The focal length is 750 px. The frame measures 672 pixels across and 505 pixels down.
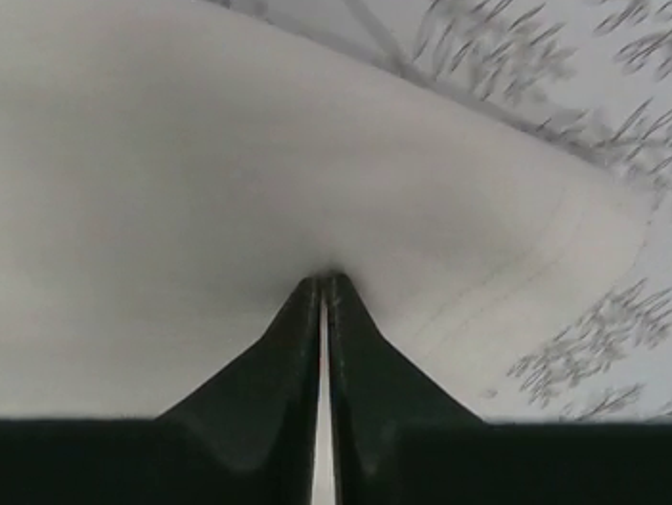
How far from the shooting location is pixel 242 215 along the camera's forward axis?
0.141 m

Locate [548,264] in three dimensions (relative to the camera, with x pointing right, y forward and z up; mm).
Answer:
(47, 167, -3)

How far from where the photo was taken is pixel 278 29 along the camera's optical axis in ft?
0.390

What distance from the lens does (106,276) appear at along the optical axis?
143 mm

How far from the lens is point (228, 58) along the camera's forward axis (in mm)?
121

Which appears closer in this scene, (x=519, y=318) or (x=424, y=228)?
(x=424, y=228)

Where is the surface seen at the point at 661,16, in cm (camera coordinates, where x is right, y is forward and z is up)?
(5.9, 13.3, 4.3)

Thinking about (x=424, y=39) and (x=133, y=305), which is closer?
(x=424, y=39)

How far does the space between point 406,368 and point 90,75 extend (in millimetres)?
68

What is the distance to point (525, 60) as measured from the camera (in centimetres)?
13.3

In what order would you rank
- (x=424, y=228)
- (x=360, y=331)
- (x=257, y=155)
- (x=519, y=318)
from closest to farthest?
1. (x=360, y=331)
2. (x=257, y=155)
3. (x=424, y=228)
4. (x=519, y=318)

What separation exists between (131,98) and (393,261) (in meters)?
0.064

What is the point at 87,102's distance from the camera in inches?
4.74

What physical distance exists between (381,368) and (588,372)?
111 millimetres

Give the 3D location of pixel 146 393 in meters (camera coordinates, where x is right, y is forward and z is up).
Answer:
(-0.041, 0.164, -0.030)

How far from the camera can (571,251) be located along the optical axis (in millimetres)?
165

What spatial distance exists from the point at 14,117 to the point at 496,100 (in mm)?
83

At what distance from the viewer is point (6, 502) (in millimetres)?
32

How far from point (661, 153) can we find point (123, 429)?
14.4cm

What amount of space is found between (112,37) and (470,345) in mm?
106

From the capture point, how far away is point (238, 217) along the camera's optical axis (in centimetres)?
14.1

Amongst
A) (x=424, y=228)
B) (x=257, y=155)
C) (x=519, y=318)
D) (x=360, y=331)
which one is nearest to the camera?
(x=360, y=331)
